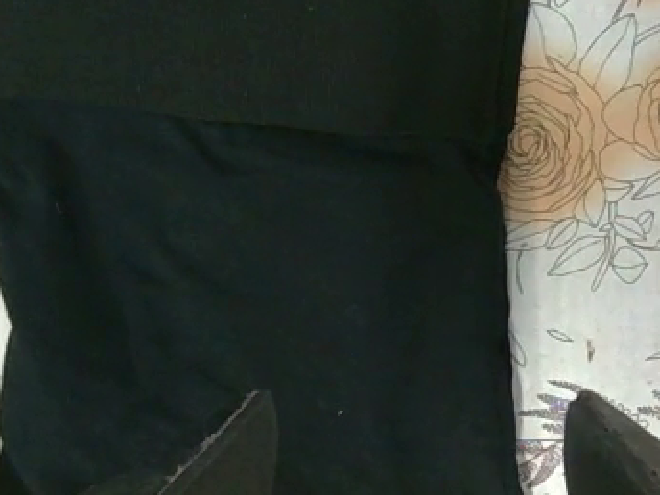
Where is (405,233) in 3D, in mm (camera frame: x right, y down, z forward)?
(21, -4, 228)

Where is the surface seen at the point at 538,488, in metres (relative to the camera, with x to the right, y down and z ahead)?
(0.062, 0.071, 0.237)

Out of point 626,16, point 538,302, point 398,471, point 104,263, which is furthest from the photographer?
point 104,263

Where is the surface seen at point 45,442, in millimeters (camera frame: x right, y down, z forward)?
(-95, 66, 288)

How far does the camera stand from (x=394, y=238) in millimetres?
230

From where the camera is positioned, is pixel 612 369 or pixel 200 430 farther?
pixel 200 430

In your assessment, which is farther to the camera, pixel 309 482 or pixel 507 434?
pixel 309 482

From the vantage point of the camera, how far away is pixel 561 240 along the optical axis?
8.69 inches

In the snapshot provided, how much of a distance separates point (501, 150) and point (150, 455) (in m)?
0.154

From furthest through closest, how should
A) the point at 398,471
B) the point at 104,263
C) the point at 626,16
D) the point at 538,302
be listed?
the point at 104,263 > the point at 398,471 > the point at 538,302 > the point at 626,16

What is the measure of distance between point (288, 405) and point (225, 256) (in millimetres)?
50

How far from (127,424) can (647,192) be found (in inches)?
7.09

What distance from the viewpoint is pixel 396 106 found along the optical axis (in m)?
0.218

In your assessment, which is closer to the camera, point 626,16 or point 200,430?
point 626,16

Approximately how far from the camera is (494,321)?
227mm

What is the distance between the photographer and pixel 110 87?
25.0 centimetres

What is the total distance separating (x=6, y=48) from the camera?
0.847 ft

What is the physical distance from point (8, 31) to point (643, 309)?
198mm

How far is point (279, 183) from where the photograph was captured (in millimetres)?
238

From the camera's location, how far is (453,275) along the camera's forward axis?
22.7 centimetres

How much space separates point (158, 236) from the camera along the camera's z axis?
260 millimetres

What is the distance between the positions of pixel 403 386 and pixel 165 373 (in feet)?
0.263

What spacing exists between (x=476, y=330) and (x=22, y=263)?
147 mm
